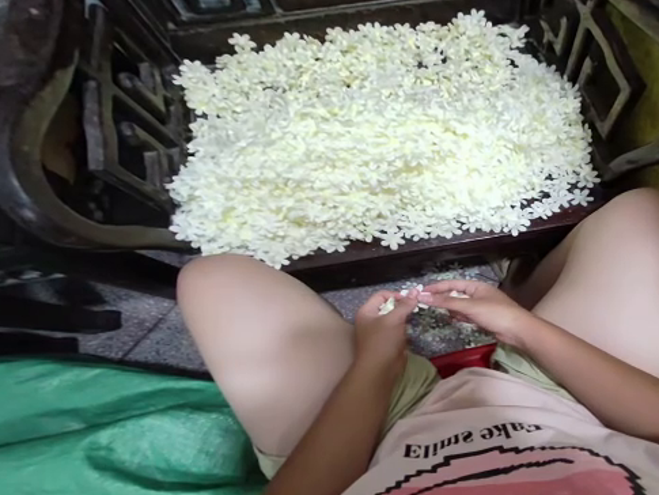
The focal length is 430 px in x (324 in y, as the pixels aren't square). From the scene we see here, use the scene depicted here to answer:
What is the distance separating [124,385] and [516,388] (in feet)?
1.80

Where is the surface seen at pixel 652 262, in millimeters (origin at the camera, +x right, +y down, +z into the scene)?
(317, 15, 361)

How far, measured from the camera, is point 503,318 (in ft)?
1.24

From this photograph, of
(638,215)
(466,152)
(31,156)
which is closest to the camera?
(638,215)

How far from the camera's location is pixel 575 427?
0.925 ft

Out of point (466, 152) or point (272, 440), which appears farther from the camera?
point (466, 152)

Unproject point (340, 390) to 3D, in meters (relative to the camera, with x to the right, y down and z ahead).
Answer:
(0.008, 0.165, 0.373)

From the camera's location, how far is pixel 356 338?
42.0 cm

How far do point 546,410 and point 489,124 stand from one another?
1.398ft

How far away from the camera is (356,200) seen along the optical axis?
0.54 meters

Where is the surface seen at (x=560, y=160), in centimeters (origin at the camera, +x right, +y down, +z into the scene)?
(31.4, -16.6, 55.5)

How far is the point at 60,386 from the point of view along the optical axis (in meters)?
0.69

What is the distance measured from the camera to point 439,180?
533mm

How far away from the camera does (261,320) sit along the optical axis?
0.43 metres

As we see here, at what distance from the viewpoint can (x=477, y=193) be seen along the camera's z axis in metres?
0.53

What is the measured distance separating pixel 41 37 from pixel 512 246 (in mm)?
692

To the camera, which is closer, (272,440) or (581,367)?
(581,367)

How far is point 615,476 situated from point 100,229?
0.50m

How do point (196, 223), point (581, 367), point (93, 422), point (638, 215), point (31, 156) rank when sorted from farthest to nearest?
point (93, 422), point (196, 223), point (31, 156), point (638, 215), point (581, 367)

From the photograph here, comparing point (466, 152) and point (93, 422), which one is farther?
point (93, 422)

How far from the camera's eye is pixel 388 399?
38.4cm

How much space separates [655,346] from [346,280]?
62.7 centimetres

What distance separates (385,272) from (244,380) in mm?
507
